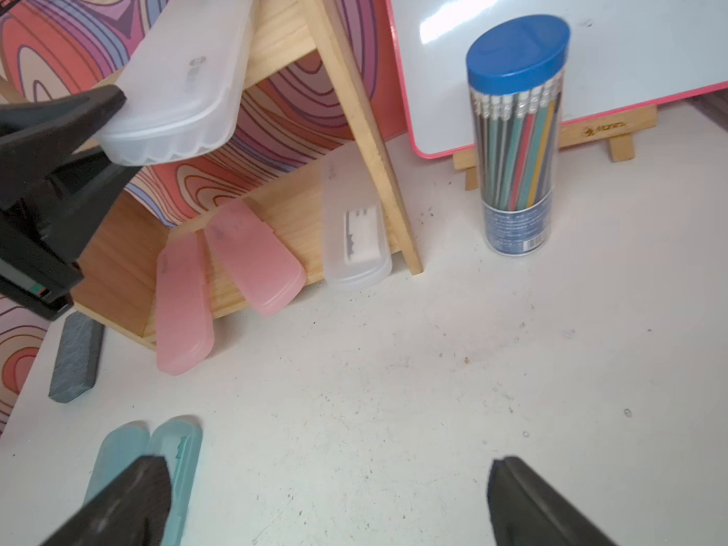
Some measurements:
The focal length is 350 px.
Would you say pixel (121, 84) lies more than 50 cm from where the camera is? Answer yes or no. no
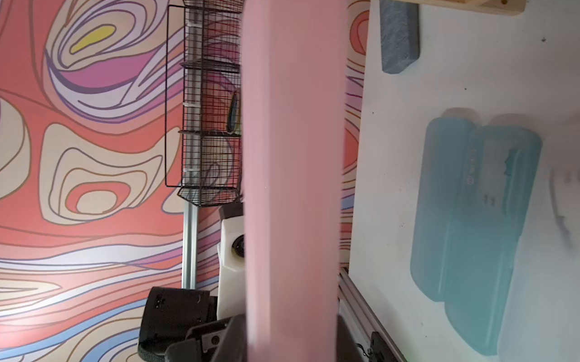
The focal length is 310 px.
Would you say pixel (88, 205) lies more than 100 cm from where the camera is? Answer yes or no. no
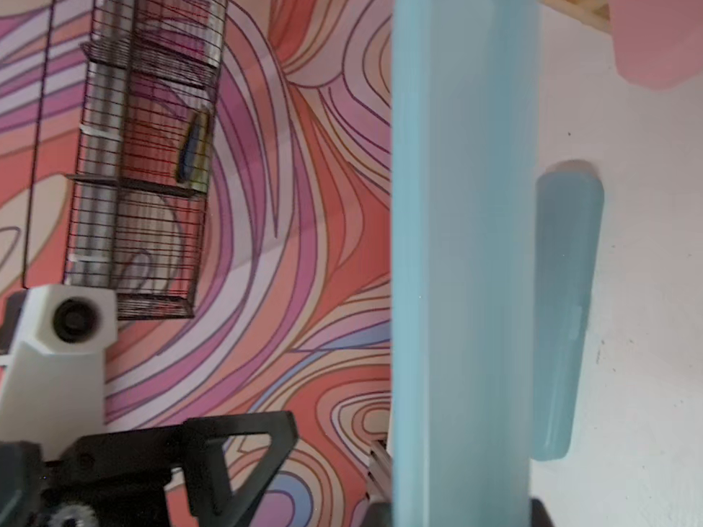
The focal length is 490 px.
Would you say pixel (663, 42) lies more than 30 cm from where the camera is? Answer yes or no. no
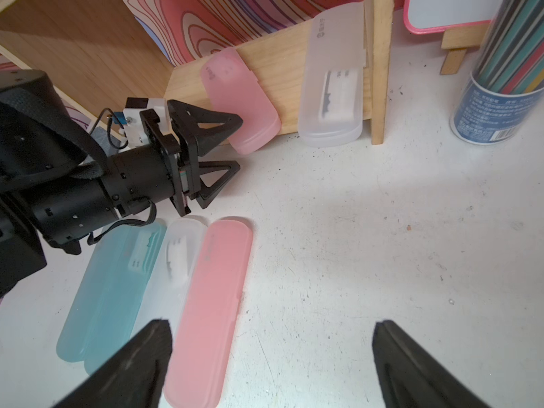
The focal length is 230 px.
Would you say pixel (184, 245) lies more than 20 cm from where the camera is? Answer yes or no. yes
